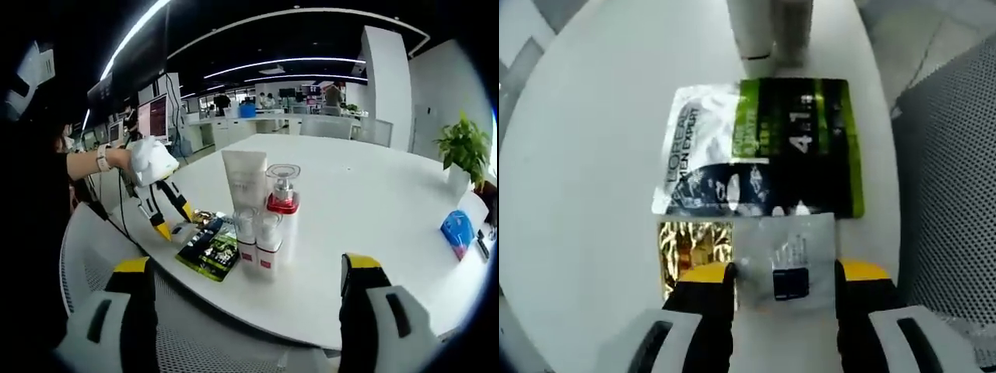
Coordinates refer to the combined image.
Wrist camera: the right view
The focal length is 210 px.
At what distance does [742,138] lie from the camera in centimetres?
15.6

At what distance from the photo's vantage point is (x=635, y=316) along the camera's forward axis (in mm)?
146

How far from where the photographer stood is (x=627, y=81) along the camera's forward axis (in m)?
0.208

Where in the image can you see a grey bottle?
(792, 10)

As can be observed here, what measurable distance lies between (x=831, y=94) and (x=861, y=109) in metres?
0.028

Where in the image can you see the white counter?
[585, 156]

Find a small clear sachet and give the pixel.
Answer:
(784, 256)

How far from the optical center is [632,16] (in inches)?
10.52

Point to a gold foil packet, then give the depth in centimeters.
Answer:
(691,244), 15.0 centimeters

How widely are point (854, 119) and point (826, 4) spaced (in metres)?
0.187

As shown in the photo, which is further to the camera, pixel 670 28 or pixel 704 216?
pixel 670 28

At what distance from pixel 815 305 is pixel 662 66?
26.6 cm

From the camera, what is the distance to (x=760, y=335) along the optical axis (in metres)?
0.127

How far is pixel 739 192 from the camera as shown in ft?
0.491

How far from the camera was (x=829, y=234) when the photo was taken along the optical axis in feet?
0.414

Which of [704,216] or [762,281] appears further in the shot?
[704,216]

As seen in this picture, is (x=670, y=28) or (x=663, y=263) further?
(x=670, y=28)

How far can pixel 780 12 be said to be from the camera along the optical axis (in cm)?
10.4

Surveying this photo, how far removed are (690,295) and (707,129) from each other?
12.4 cm

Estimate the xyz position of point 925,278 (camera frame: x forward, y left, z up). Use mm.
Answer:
(113, -136, -77)

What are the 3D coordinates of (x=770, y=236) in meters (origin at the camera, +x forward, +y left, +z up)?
(0.130, -0.014, -0.031)
